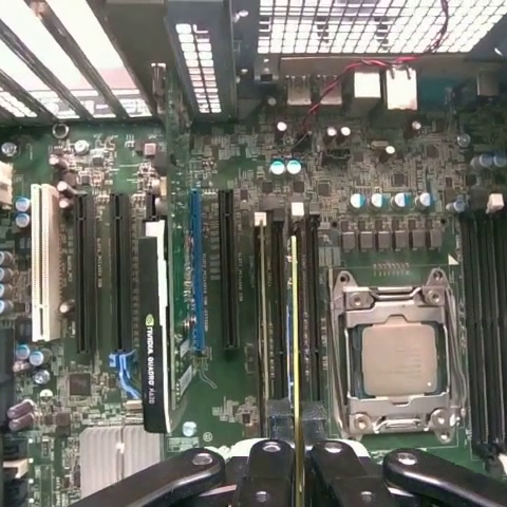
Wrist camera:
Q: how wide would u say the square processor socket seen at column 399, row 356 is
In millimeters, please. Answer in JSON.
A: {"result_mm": 44}
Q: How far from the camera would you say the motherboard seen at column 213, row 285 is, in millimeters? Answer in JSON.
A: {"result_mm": 243}
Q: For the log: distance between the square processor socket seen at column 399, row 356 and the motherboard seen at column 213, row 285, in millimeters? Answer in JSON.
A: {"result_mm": 114}
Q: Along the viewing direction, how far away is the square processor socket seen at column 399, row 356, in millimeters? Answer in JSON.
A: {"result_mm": 239}
